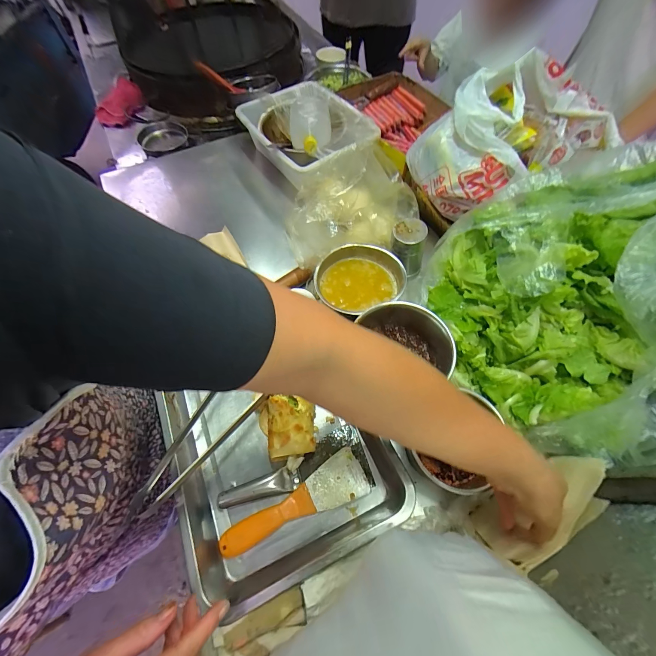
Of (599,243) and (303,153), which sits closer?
(599,243)

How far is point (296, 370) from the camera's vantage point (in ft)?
0.661

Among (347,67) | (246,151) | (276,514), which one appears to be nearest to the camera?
(276,514)

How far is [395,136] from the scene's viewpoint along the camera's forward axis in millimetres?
736

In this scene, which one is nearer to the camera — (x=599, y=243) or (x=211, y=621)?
(x=211, y=621)

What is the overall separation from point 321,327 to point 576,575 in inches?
12.58

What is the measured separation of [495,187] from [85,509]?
0.637 meters

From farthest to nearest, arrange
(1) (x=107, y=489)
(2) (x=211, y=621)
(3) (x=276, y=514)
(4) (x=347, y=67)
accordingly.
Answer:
(4) (x=347, y=67) → (3) (x=276, y=514) → (2) (x=211, y=621) → (1) (x=107, y=489)

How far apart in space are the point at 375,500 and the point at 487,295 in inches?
14.27

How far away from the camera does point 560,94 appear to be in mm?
511

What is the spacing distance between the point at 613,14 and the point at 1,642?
121.3 centimetres

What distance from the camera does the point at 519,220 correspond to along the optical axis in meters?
0.454

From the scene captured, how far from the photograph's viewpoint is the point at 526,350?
43.7 cm

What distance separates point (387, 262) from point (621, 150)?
1.142 feet

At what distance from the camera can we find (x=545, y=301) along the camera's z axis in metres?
0.426

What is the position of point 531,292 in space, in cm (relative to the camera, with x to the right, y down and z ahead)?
(27.5, -4.8, 40.6)

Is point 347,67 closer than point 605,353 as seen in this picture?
No

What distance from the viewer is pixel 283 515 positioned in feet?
1.346

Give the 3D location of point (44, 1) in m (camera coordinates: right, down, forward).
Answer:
(-0.797, -0.918, 0.845)

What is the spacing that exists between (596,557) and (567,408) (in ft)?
0.516

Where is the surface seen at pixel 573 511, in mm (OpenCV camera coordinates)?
(264, 197, 322)

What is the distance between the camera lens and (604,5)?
60.9 centimetres

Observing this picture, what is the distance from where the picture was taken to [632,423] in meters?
0.355
